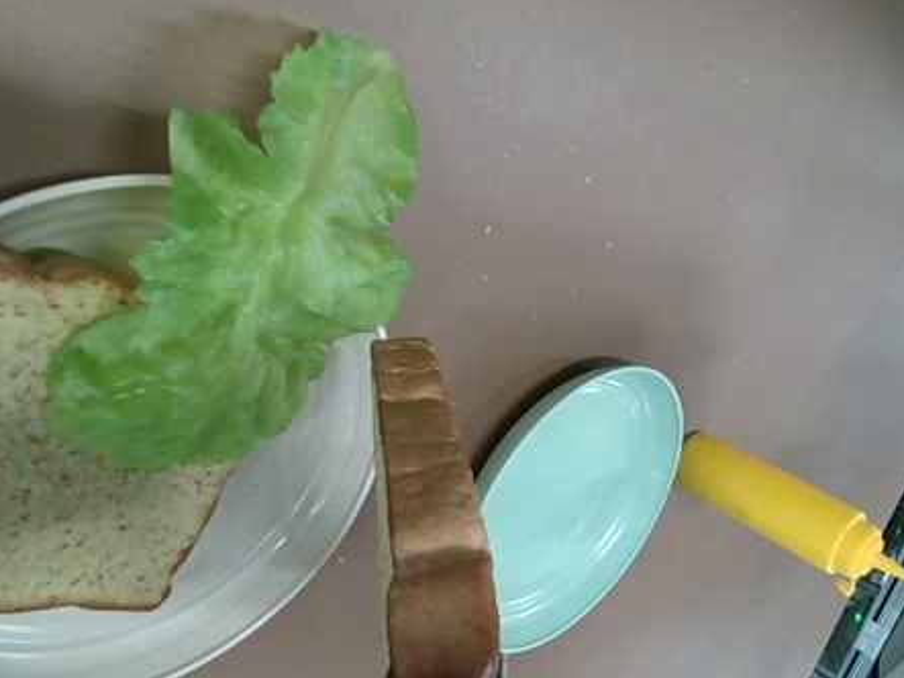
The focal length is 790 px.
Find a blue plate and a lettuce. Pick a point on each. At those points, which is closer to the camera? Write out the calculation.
Blue plate: pixel (576, 482), depth ≈ 52.4 cm
Lettuce: pixel (276, 262), depth ≈ 27.4 cm
Comparison: 27.4 < 52.4
Answer: lettuce
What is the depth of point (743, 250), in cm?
56.7
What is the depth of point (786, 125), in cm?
53.7
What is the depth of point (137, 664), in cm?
31.3
